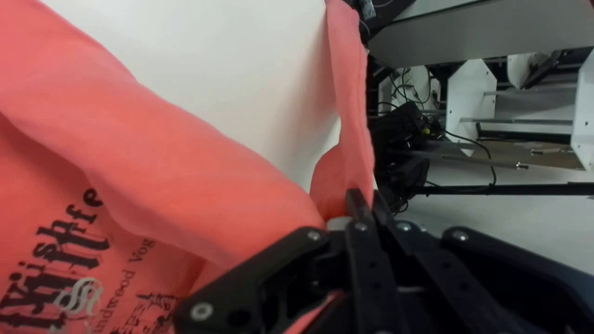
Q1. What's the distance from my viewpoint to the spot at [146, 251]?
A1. The depth is 24.4 centimeters.

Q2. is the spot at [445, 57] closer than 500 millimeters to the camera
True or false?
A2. false

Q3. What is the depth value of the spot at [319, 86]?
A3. Roughly 31.0 centimeters.

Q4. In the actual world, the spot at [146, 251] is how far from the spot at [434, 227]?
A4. My estimate is 91.8 centimeters.

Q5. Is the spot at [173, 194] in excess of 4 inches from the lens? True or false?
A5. true

